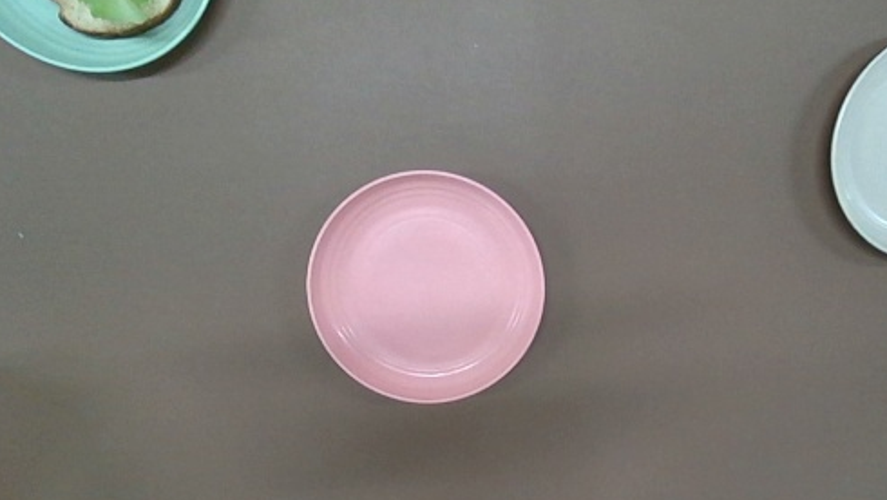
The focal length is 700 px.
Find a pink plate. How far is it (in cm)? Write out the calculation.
Location: (426, 278)
Edge pixels: (308, 288), (543, 288)
Size in the image = 543 − 308 = 235 px
True size ≈ 19.7 cm
Depth = focal length × true size ÷ size in the image = 700 × 19.7 ÷ 235 = 58.7 cm
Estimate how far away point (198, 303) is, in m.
0.602
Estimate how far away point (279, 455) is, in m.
0.641
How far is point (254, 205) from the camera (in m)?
0.585
